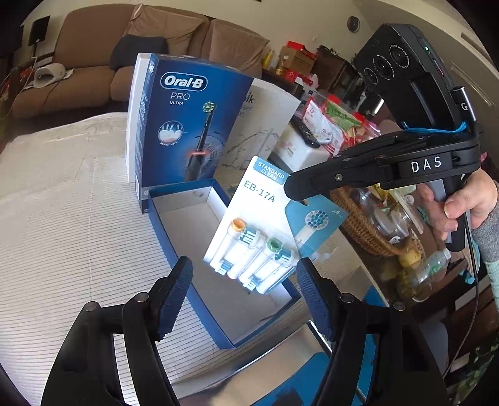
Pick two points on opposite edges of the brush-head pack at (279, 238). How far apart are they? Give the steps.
Real size ~ 8.8 cm
Edges: (227, 208), (310, 256)
Size in the image = sqrt((310 - 227)**2 + (256 - 208)**2) = 96 px
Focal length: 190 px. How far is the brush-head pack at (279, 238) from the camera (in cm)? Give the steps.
Depth = focal length * real size / size in the image = 190 * 8.8 / 96 = 17.4 cm
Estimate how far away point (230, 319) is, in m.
0.21
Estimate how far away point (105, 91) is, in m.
0.59
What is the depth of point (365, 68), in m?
0.09
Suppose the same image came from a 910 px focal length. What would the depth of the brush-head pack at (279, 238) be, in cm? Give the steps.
Depth = focal length * real size / size in the image = 910 * 8.8 / 96 = 83.4 cm
